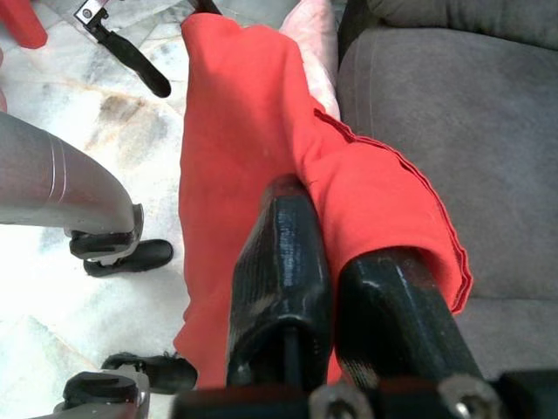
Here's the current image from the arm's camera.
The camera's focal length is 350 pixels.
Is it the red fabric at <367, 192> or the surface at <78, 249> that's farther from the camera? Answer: The surface at <78, 249>
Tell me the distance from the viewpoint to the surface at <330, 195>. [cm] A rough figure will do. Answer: 7cm
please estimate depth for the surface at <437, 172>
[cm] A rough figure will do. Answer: 48cm
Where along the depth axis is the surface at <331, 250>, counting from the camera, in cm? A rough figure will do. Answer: 6cm
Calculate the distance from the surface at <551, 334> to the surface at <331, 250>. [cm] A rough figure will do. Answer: 47cm
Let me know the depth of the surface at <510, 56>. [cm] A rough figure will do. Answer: 58cm
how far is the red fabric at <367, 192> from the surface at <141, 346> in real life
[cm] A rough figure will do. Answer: 73cm
